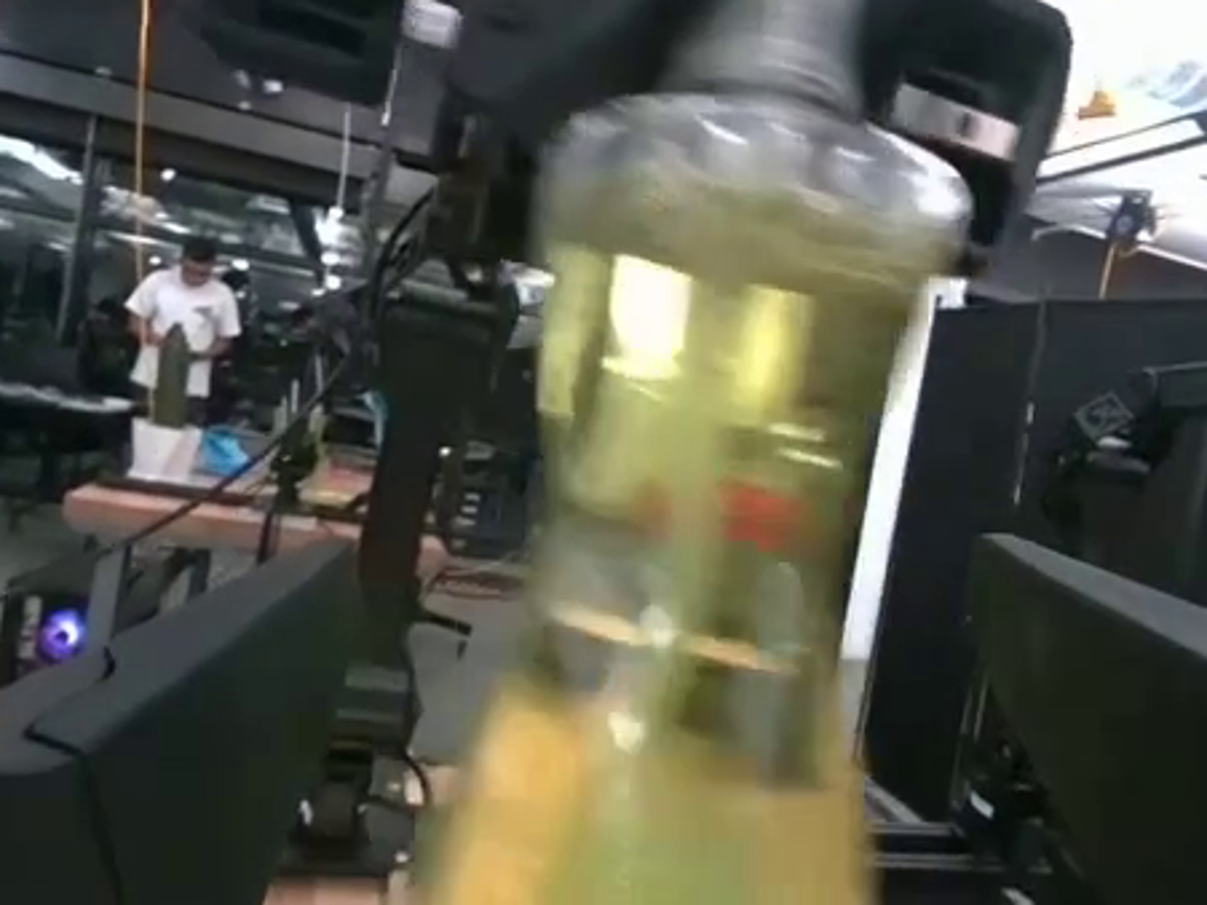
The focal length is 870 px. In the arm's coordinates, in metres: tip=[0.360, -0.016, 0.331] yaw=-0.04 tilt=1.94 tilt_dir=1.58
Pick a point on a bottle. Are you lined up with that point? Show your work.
Bottle: at (750, 223)
Spot straight below the gripper: (640, 835)
Offset right in the image: about 0.005 m
Offset up in the image: about 0.007 m
Image right, in the arm's axes = (cos(yaw), sin(yaw)) = (cos(-0.04), sin(-0.04)) = (0.999, -0.040)
Image up, in the arm's axes = (-sin(yaw), cos(yaw)) = (0.040, 0.999)
Move = offset right * image right + offset up * image up = 0.005 * (0.999, -0.040) + 0.007 * (0.040, 0.999) = (0.005, 0.007) m
New position = tip + move = (0.360, -0.016) + (0.005, 0.007) = (0.365, -0.009) m
Distance to move = sqrt(0.005^2 + 0.007^2) = 0.009 m
Lined up (within 0.02 m)? 0.009 < 0.02, so yes
